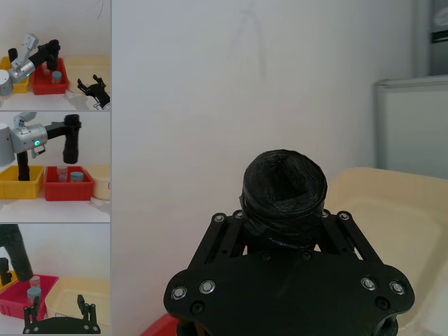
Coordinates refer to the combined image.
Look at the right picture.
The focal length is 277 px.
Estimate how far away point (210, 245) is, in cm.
13.7
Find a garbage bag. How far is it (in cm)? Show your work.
Position in the image: (283, 183)
Opposite edges: (241, 194), (323, 207)
Size in pixels = √((323 - 241)² + (207 - 194)²) = 83 px
True size ≈ 4.2 cm
Depth = focal length × true size / size in pixels = 277 × 4.2 / 83 = 14.0 cm
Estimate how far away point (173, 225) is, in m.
0.400
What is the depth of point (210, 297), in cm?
9.9
